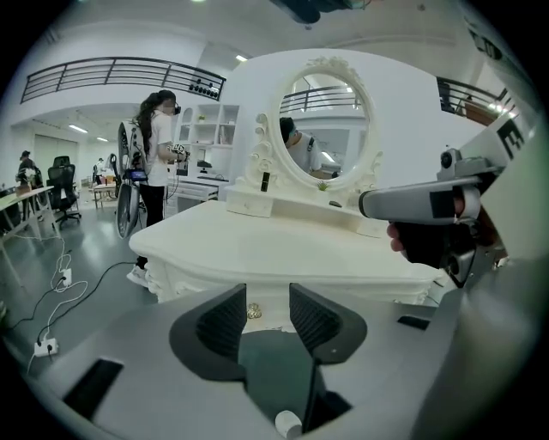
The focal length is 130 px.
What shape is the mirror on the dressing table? The mirror is oval.
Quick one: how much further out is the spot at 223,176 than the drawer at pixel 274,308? roughly 71.9 inches
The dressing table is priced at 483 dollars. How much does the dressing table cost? The dressing table costs 483 dollars.
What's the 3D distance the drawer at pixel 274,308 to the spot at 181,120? roughly 99.9 inches
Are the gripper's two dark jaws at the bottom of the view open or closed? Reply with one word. Open
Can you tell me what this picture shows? A gripper's view of a cream dressing table with an ornate mirror in a bright white room, with a long-haired person standing to the left and other people and desks in the background.
